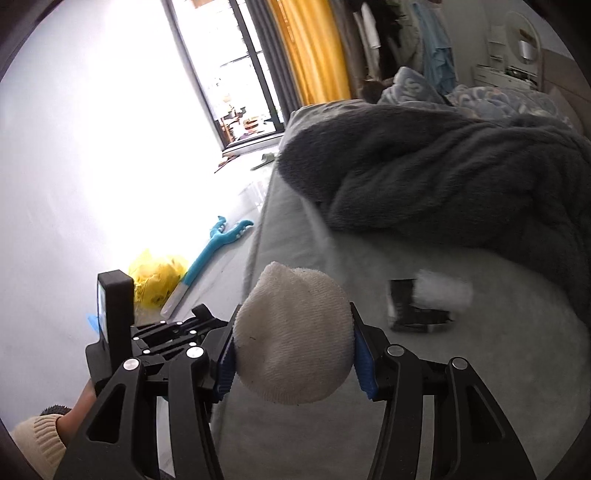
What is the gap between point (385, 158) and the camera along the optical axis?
26.2cm

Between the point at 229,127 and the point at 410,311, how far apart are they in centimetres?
267.6

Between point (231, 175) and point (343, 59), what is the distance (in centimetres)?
135.0

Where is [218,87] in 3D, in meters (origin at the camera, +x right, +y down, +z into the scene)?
(-0.816, -1.718, 1.871)

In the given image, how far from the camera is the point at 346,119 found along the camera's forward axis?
0.273 m

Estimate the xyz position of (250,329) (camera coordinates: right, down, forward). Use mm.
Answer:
(-19, 34, 91)

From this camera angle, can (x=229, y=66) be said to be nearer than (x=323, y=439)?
No

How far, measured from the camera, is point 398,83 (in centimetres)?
47.9

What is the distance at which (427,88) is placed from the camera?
0.438 metres

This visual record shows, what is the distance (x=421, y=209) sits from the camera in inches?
8.56

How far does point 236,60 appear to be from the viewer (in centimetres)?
175.0

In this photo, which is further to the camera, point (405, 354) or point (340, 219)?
point (340, 219)

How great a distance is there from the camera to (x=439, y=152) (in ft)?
0.745

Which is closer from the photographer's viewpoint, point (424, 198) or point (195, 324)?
point (424, 198)

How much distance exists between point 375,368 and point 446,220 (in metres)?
0.217

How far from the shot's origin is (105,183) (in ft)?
2.611

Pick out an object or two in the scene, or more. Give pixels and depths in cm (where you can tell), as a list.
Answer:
- white balled sock [294, 338]: 8.6 cm
- black wrapper [415, 310]: 19.5 cm
- bed [480, 369]

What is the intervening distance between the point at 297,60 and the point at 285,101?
0.380 metres
